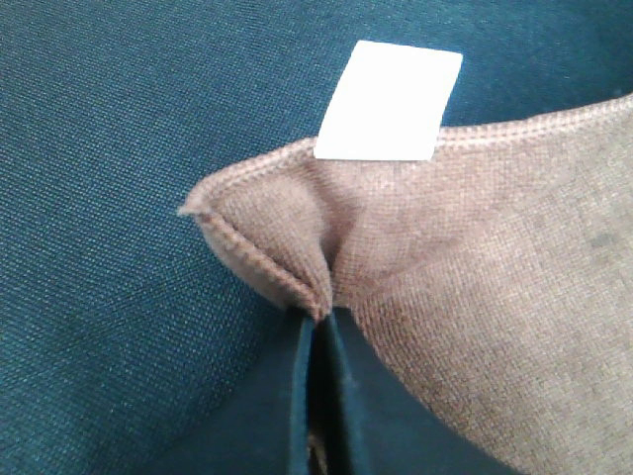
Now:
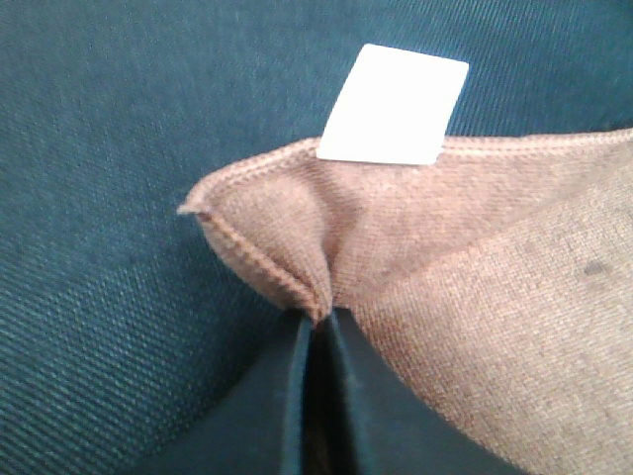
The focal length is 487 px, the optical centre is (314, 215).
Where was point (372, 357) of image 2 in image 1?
on the gripper
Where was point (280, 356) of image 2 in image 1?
on the gripper
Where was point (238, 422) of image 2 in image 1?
on the gripper
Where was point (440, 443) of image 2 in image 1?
on the gripper
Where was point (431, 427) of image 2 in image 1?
on the gripper
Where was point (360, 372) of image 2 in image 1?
on the gripper
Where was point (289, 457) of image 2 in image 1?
on the gripper
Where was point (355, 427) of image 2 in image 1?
on the gripper
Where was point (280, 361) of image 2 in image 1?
on the gripper
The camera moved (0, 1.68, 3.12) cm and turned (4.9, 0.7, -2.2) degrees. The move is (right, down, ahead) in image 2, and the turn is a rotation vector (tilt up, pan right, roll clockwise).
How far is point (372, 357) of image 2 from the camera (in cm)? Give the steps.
Match in image 1: it moves with the camera, so can't triangulate
Depth by eye ≈ 9.2 cm
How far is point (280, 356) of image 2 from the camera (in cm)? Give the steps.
Match in image 1: it moves with the camera, so can't triangulate
Depth by eye ≈ 9.1 cm
